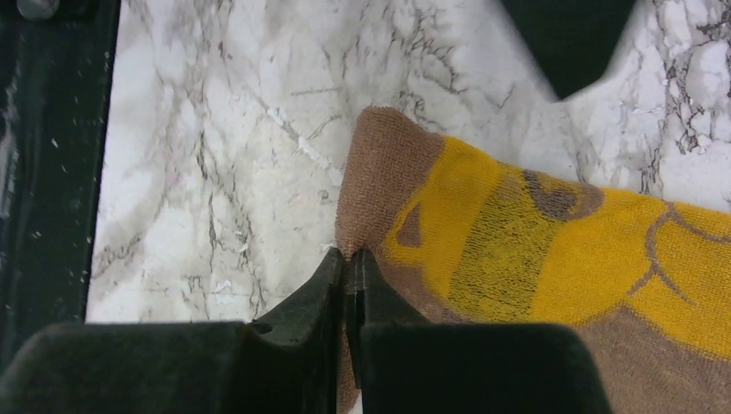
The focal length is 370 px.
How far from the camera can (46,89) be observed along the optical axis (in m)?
0.25

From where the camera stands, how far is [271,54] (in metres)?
0.24

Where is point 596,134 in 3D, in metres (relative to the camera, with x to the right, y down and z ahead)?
(0.131, -0.043, 0.212)

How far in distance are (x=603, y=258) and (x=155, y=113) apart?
0.28 m

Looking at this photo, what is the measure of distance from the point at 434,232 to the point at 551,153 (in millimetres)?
89

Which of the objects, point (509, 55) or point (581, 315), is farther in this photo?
point (509, 55)

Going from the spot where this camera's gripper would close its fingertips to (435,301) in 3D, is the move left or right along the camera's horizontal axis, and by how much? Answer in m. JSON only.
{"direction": "right", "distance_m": 0.042}

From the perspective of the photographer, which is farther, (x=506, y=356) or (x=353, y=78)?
(x=353, y=78)

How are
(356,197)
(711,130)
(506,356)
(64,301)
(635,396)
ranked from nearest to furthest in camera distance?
1. (506,356)
2. (356,197)
3. (635,396)
4. (711,130)
5. (64,301)

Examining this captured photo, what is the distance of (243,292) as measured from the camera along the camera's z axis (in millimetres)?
222

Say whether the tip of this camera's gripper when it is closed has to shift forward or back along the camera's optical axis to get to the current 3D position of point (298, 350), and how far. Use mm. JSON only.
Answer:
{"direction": "back", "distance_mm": 107}

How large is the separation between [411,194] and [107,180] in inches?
7.88

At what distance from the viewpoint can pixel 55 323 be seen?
0.23 metres

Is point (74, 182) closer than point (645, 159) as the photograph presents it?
No

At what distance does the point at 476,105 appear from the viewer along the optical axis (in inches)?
8.68

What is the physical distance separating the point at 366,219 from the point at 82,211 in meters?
0.20

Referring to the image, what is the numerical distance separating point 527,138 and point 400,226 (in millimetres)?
104

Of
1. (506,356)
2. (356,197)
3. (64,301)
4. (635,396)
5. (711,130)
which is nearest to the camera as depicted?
(506,356)

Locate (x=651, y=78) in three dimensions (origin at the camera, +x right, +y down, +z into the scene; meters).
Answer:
(0.163, -0.075, 0.213)

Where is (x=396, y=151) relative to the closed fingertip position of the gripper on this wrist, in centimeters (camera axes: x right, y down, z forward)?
(1.8, -4.2, 0.2)

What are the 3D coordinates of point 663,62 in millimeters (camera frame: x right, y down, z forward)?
(170, -85, 213)

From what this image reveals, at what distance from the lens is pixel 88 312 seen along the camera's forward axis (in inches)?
9.01

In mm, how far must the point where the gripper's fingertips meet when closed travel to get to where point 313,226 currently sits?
78

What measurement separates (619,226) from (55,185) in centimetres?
33.8

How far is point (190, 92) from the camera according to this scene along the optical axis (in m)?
0.24

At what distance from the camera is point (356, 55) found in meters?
0.23

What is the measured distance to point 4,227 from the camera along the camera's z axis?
24.0 centimetres
